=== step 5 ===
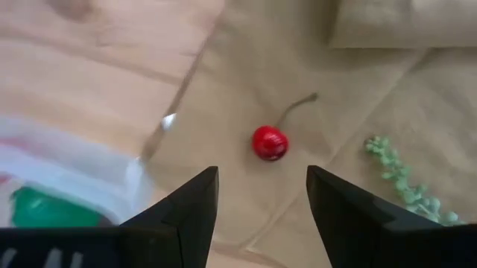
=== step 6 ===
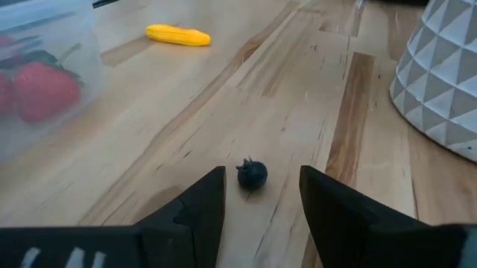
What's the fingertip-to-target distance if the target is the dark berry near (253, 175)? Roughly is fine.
9 millimetres.
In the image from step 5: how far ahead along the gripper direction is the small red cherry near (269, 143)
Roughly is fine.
47 millimetres.
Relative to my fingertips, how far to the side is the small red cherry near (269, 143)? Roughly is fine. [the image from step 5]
Right: 6 millimetres.
